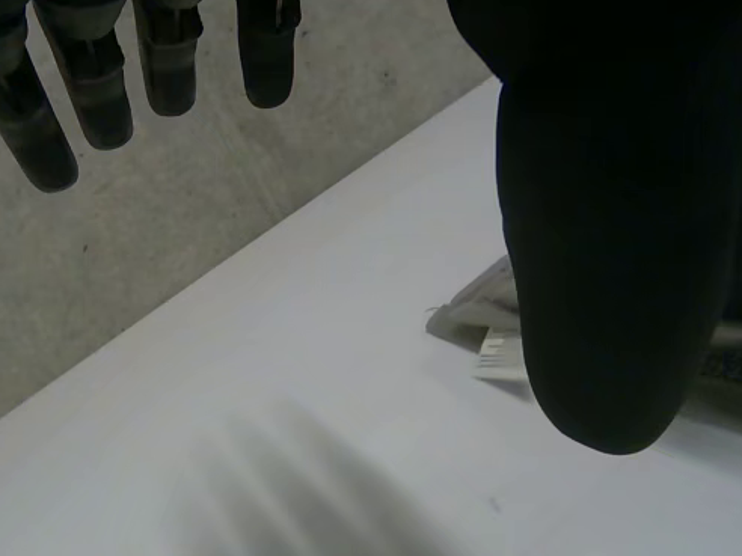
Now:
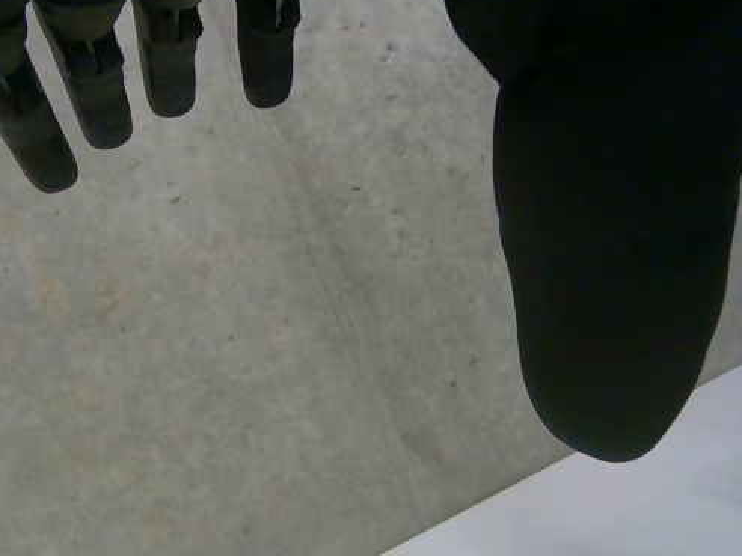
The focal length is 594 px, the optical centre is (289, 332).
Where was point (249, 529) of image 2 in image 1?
[88, 246]
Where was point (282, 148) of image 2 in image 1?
out of view
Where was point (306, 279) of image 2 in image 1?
out of view
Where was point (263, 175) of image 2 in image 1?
out of view
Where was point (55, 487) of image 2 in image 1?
out of view
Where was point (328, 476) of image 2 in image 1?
[164, 178]
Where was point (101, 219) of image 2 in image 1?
out of view
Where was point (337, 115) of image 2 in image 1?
out of view
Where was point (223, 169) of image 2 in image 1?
out of view
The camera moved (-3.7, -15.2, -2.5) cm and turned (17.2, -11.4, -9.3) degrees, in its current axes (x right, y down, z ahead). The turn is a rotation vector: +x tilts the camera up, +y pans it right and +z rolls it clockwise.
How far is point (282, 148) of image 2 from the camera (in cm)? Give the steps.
Same point in image 1: out of view, so can't triangulate
Depth by eye ≈ 70.4 cm
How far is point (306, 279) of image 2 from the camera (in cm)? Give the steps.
Same point in image 1: out of view, so can't triangulate
Depth by eye ≈ 71.1 cm
